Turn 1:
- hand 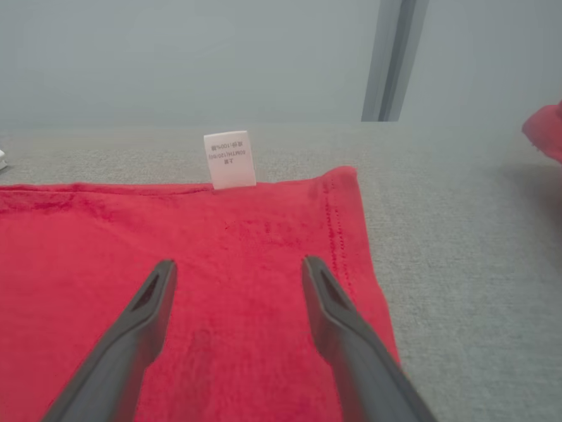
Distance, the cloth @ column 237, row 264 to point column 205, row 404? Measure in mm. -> 64
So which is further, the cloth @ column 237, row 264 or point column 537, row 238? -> point column 537, row 238
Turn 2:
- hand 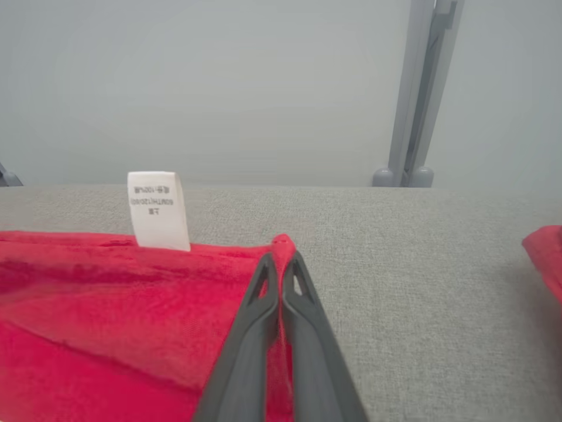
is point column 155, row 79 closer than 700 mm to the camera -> Yes.
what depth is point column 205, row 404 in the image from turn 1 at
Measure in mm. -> 95
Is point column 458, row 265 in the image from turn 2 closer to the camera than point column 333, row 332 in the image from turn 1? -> No.
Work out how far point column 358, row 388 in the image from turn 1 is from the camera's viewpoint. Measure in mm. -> 63
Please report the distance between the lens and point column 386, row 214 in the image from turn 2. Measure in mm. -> 268
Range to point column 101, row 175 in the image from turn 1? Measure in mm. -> 224
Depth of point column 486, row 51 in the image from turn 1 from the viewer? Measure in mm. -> 545
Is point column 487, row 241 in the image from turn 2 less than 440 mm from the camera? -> Yes.
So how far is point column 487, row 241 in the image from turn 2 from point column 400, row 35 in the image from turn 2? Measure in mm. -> 358
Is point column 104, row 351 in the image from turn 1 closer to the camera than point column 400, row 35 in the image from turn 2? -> Yes.
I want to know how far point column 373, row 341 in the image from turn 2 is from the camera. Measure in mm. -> 157
